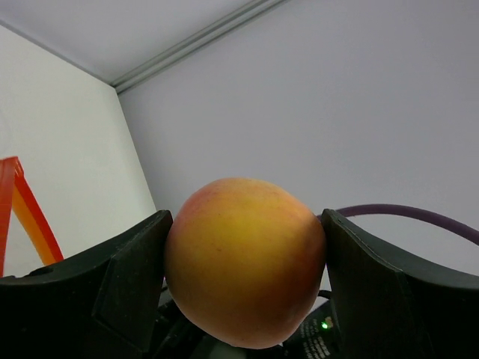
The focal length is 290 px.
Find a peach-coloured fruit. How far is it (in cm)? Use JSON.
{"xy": [245, 250], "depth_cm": 10.6}
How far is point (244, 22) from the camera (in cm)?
72.4
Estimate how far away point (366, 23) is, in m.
0.653
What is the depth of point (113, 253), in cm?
8.9
